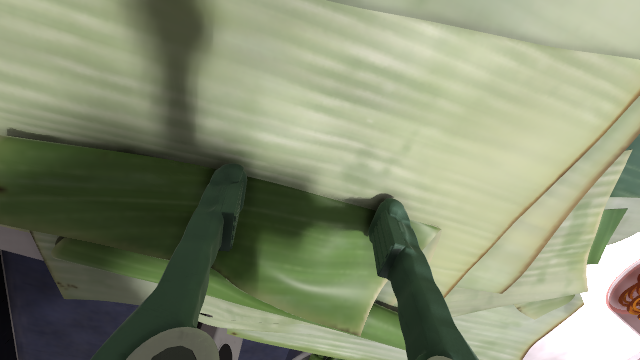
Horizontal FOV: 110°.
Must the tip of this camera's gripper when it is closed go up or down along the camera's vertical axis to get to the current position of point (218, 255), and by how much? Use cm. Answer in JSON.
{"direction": "down", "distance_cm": 2.8}

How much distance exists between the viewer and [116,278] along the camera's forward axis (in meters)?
0.16

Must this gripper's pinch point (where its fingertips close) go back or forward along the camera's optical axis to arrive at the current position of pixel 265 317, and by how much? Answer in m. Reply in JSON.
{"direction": "forward", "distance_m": 0.050}

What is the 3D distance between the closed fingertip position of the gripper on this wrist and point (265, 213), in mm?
30

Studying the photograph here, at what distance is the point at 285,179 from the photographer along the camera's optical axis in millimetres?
131

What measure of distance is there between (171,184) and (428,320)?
0.13m

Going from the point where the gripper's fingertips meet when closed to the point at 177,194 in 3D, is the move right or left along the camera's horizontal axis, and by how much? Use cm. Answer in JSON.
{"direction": "left", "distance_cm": 7.2}

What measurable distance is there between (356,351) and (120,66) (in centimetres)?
26.7

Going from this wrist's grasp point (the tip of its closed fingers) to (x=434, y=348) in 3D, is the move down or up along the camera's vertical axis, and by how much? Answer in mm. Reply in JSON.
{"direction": "down", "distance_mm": 35}

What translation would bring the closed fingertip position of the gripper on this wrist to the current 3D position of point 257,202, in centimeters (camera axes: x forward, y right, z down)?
(0.1, -3.3, -0.1)

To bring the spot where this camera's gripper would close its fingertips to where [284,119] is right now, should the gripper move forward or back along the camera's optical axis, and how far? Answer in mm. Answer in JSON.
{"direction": "back", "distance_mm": 23}

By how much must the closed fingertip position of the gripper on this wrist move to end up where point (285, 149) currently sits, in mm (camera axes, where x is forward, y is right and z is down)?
(-17, -13, -30)

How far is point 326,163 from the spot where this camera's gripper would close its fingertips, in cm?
2.6

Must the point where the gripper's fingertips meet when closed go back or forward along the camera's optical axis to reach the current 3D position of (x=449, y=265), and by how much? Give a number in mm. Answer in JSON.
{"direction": "forward", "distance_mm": 29}

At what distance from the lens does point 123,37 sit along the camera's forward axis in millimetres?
94

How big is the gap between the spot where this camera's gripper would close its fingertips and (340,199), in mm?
18

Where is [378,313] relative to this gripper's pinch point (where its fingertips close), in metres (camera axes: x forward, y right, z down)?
(0.031, 0.047, 0.083)

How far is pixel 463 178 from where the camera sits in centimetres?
13.5

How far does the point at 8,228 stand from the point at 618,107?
1.145 ft

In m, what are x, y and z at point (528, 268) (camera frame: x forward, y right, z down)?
(0.173, 0.158, 0.067)
